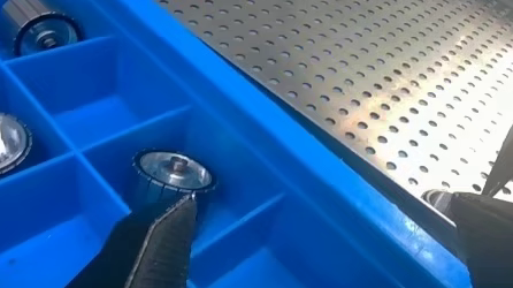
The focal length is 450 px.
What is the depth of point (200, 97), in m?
0.176
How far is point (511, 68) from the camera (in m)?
0.384
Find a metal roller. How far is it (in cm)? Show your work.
Location: (35, 27)
Endpoints: (1, 30), (65, 13)
Size in pixels = √((65 - 1)² + (30 - 13)²) = 66 px
True size ≈ 2.8 cm
Depth = focal length · true size / size in pixels = 450 · 2.8 / 66 = 19.1 cm
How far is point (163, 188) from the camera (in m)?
0.159
